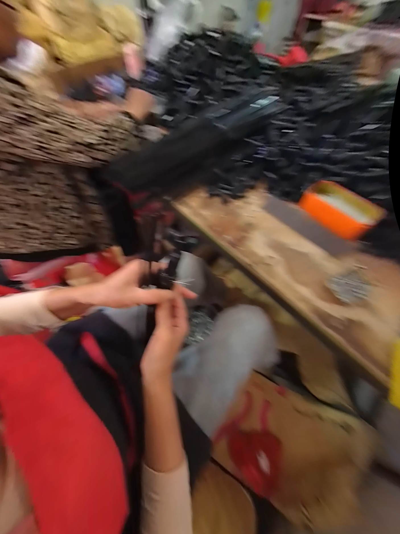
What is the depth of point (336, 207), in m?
0.42
